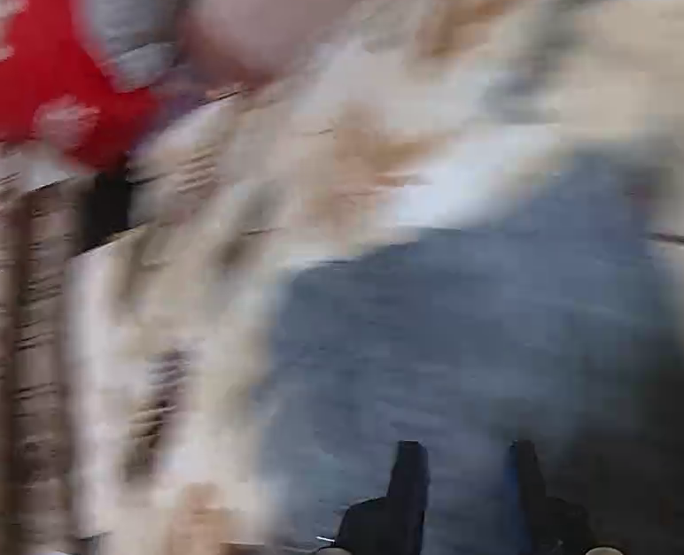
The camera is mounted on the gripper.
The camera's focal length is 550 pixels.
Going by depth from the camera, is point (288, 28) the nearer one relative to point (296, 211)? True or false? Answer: False
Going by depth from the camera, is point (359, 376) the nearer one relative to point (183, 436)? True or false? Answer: True
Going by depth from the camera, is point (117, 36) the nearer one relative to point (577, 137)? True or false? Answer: False
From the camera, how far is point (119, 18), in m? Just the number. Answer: 0.684
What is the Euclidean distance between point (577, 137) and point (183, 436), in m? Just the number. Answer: 0.417
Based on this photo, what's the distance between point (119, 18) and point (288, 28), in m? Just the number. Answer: 0.260
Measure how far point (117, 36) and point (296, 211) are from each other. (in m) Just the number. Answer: 0.493
